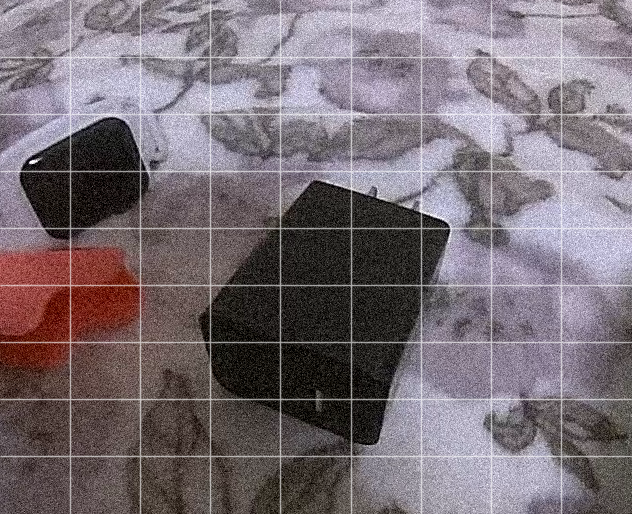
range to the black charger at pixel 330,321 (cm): 11.9
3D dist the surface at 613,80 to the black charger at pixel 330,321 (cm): 19.8
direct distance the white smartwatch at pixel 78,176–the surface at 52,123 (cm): 4.6
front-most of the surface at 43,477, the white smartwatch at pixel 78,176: surface at 43,477
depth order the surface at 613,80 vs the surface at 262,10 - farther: surface at 262,10
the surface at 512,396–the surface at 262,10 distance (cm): 22.2
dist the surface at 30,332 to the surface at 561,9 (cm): 29.0
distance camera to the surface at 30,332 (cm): 13.5
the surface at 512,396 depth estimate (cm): 13.7
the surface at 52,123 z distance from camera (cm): 20.1
